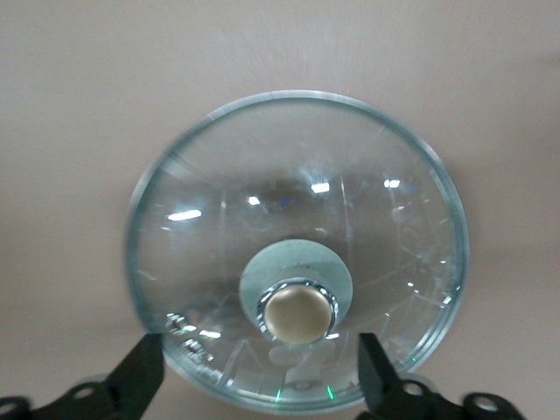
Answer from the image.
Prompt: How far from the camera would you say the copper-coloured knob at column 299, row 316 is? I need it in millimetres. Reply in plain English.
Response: The copper-coloured knob at column 299, row 316 is at a depth of 179 mm.

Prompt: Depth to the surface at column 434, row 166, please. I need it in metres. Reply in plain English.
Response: The distance from the camera to the surface at column 434, row 166 is 0.221 m.

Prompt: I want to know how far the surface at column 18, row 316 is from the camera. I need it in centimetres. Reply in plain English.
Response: The surface at column 18, row 316 has a depth from the camera of 24.3 cm.

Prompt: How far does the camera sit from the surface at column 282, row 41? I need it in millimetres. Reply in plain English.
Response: Looking through the camera, the surface at column 282, row 41 is about 203 mm away.

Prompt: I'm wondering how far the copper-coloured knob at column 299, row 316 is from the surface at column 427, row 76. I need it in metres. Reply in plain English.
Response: The 3D distance between the surface at column 427, row 76 and the copper-coloured knob at column 299, row 316 comes to 0.164 m.

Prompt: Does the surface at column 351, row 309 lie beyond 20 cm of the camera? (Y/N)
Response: Y

